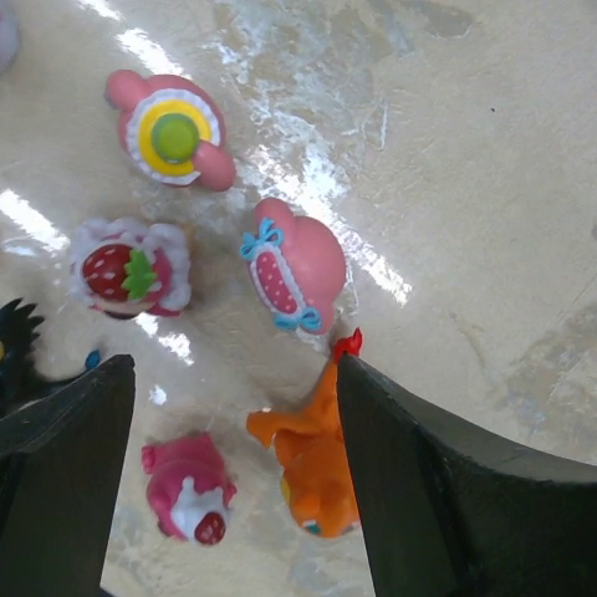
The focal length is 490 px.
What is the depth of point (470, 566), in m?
0.066
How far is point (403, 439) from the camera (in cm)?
8.8
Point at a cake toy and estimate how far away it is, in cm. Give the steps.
Pixel: (172, 131)
Endpoints: (164, 184), (176, 76)
Apparent span = √((176 − 164)² + (184 − 76)²) = 109 px
Actual span ≈ 3.7 cm
Distance from the camera = focal length × actual span ÷ apparent span = 490 × 3.7 ÷ 109 = 16.6 cm
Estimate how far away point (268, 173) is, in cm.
23.0
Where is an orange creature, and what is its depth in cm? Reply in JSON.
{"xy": [307, 440], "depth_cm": 22.3}
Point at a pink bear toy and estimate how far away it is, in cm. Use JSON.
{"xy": [192, 490], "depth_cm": 20.3}
